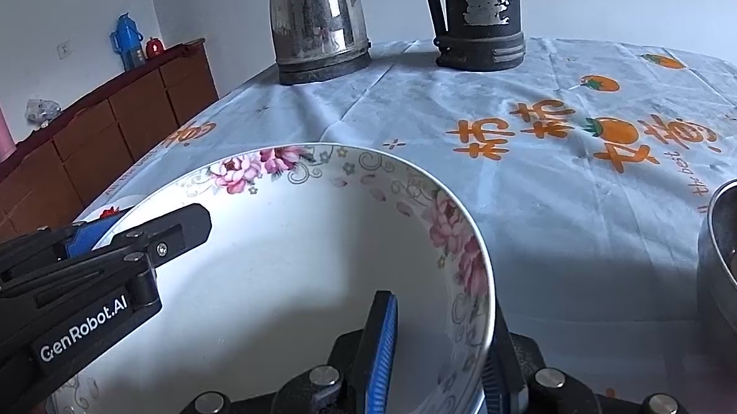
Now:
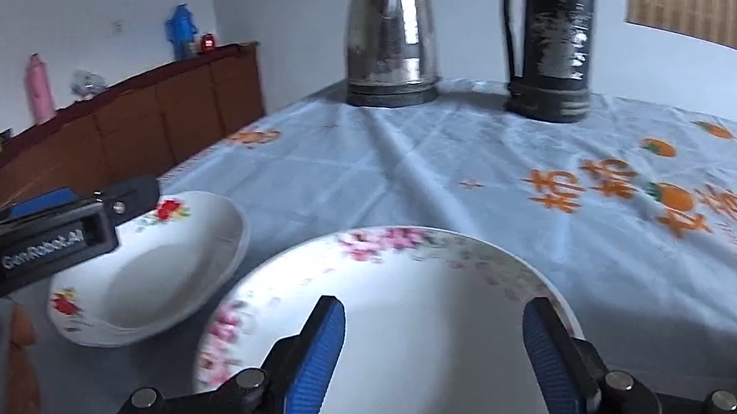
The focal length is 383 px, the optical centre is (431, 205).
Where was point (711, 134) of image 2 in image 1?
[659, 65]
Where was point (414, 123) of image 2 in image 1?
[343, 93]
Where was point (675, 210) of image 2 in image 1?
[615, 143]
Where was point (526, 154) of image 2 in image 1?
[454, 106]
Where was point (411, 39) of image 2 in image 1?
[334, 11]
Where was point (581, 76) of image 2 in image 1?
[508, 21]
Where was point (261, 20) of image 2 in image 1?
[203, 16]
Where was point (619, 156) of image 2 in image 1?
[555, 96]
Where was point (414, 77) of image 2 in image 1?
[342, 48]
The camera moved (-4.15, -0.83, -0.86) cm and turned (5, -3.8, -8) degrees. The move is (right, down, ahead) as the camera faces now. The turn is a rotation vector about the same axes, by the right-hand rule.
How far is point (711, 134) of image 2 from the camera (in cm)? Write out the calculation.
Same point in image 1: (659, 65)
Lens distortion: too large to triangulate
Depth ≈ 52.1 cm
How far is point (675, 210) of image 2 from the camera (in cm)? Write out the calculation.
Same point in image 1: (615, 143)
Lens distortion: too large to triangulate
Depth ≈ 31.4 cm
